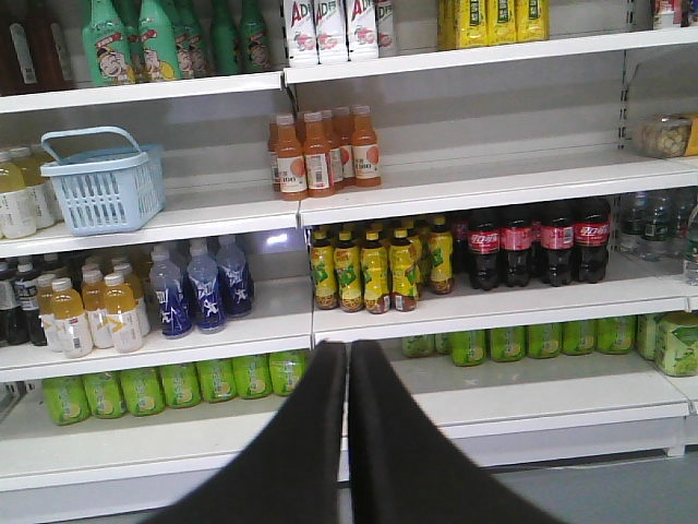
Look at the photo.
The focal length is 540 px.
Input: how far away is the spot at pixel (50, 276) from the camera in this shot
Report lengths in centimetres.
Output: 128.0 cm
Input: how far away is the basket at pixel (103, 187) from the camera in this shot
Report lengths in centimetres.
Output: 110.3 cm
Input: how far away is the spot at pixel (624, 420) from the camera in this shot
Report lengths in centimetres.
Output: 117.5 cm
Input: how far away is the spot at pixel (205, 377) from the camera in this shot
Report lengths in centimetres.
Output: 145.5 cm
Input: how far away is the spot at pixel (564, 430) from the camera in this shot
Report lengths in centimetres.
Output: 117.6 cm
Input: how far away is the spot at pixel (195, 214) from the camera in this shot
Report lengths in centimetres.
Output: 124.5 cm
